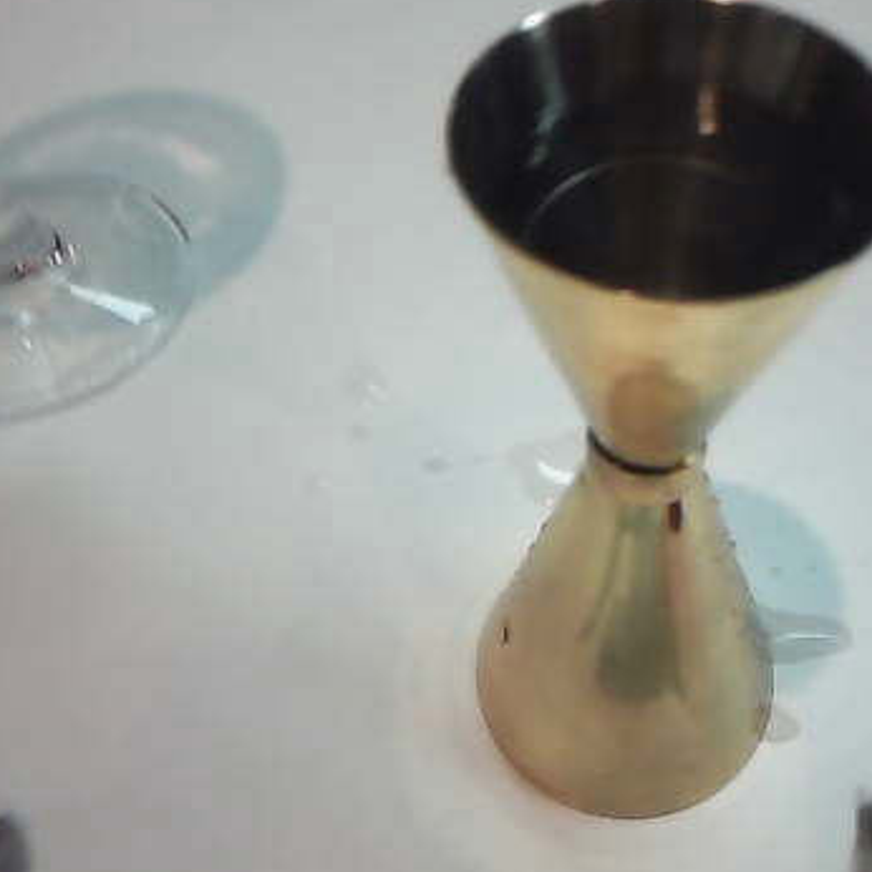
Across and up/down, how far is the jigger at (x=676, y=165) from where the TCP is pointing in cm? 2.1 right and 3.9 up
By how much should the gripper move forward to bring its tips level with the jigger in cm? Digits only. 5.2
